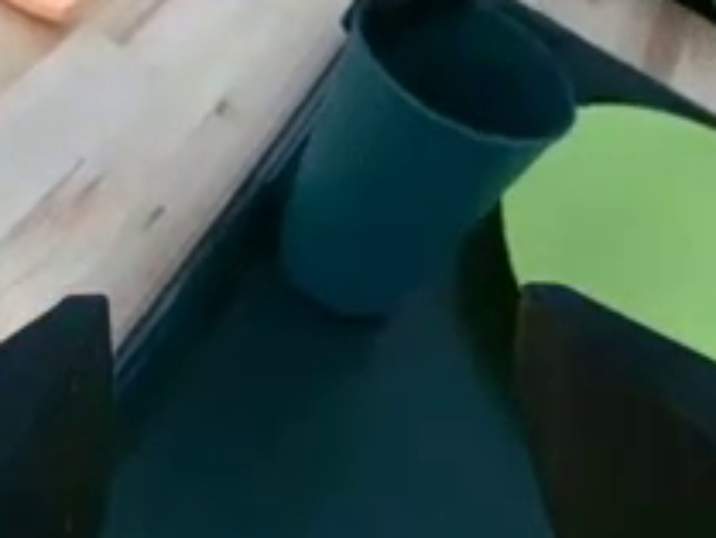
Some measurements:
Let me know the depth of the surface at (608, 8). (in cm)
Approx. 68.3 cm.
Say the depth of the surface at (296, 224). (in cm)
Approx. 41.6 cm.
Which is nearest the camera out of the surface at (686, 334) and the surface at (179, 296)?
The surface at (179, 296).
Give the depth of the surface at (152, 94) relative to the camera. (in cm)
Approx. 47.2 cm.
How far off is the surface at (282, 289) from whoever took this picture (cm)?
Approx. 42.7 cm.
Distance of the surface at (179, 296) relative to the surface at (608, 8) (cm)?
Approx. 40.5 cm.
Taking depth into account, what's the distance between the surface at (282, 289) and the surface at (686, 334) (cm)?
Approx. 18.8 cm.
